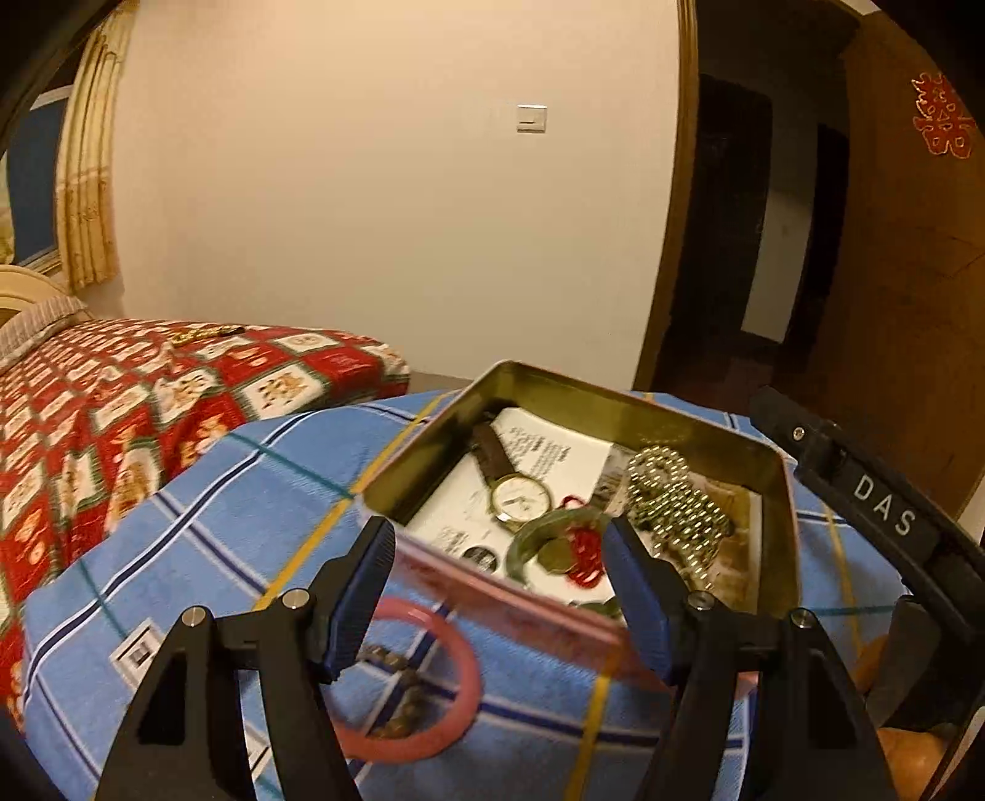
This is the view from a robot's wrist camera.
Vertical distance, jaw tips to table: 0.057 m
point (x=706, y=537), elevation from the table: 0.022 m
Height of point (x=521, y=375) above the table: 0.034 m
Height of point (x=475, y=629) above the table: 0.000 m
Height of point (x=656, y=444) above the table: 0.016 m
